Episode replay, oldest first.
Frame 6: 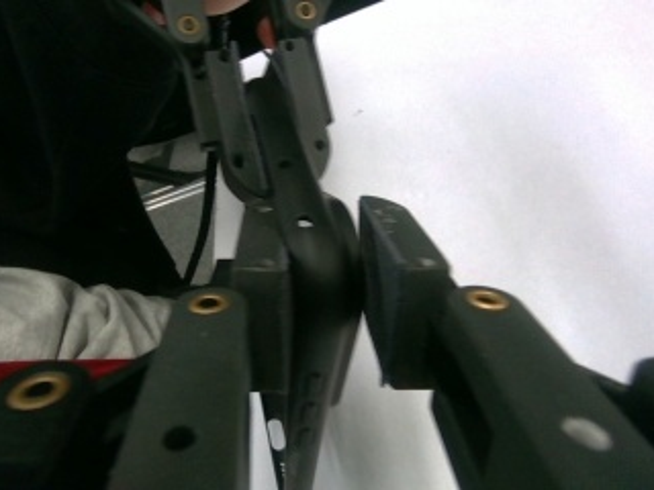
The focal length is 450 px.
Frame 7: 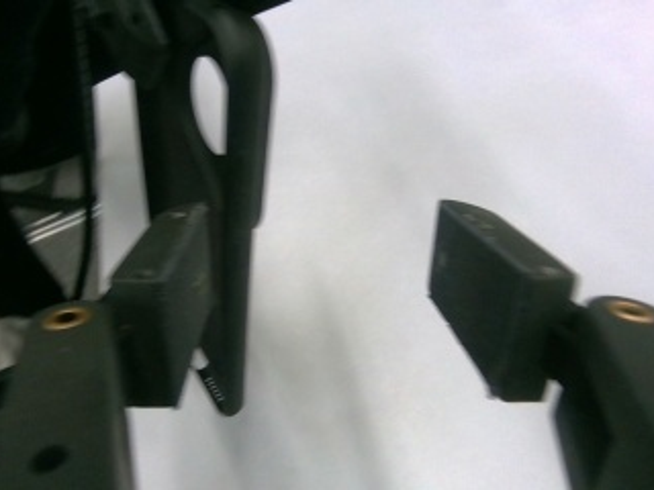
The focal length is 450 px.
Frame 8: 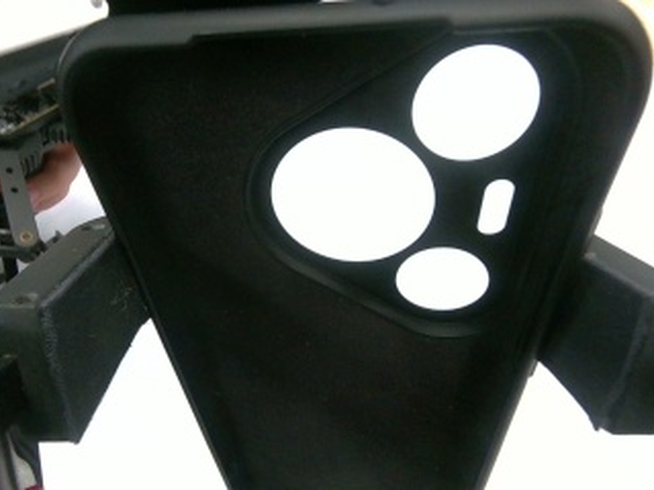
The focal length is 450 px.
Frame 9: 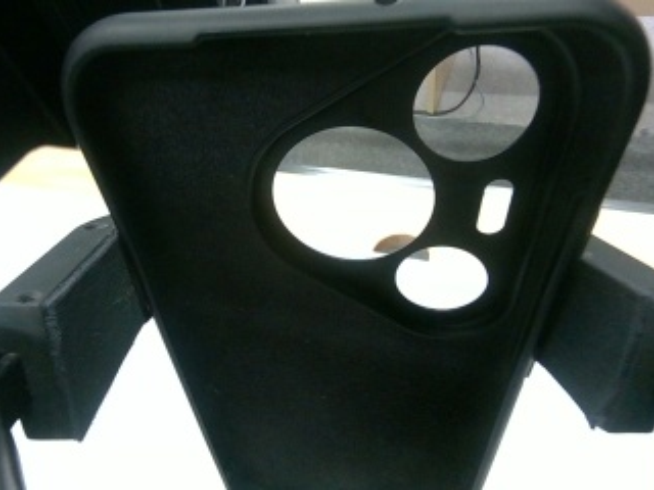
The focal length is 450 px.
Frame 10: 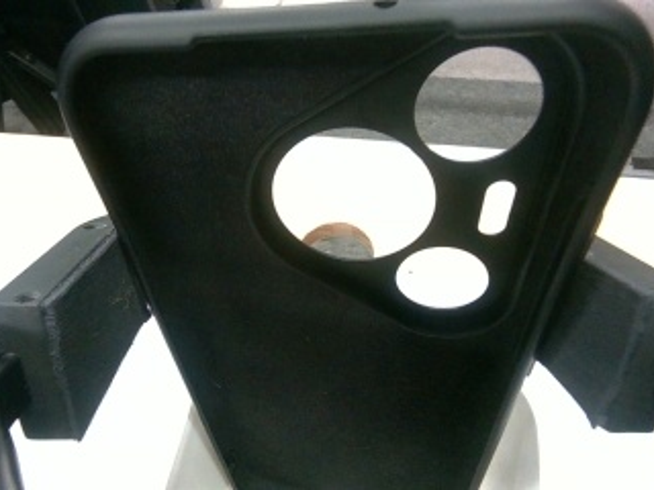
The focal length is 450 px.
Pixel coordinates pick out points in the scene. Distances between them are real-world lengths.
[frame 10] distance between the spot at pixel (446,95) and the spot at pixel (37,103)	125.2 centimeters.
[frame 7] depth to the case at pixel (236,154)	12.1 centimeters.
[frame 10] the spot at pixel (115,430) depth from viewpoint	22.0 centimeters.
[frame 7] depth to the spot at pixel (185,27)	12.8 centimeters.
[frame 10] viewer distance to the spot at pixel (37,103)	128.8 centimeters.
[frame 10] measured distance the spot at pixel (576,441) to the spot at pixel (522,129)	121.0 centimeters.
